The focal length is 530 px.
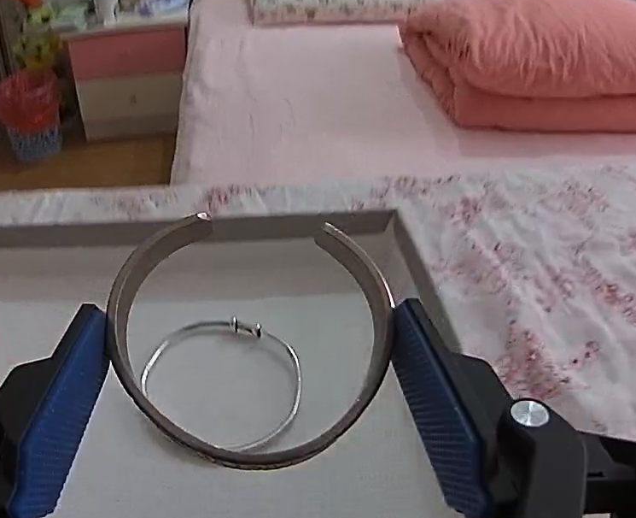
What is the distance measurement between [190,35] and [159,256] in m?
1.662

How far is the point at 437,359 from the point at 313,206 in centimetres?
24.1

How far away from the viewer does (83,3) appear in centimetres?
174.1

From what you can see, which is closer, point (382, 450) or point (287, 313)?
point (382, 450)

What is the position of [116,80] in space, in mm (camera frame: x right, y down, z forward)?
(-729, -638, 1737)

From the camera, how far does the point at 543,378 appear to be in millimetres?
228

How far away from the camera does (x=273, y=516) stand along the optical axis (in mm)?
179

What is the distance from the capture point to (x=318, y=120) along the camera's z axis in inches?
42.59

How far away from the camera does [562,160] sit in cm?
99.3

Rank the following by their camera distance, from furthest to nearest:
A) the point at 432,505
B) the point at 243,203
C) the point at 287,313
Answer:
the point at 243,203
the point at 287,313
the point at 432,505

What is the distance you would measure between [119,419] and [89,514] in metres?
0.046

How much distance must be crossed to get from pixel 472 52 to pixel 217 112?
56.1cm

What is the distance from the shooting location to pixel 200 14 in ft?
5.460

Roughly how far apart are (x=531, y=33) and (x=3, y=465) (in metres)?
1.145

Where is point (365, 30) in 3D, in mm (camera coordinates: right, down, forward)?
(163, -705, 1536)

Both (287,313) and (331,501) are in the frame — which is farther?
(287,313)

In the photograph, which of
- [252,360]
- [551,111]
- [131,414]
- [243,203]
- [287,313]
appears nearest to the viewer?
[131,414]

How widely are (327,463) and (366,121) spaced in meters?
0.967

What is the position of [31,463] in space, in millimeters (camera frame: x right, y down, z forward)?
(-42, 33, 68)

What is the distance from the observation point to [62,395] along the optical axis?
8.5cm

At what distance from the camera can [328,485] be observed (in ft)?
0.624

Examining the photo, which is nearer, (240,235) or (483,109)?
(240,235)

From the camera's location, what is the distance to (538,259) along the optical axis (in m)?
0.295
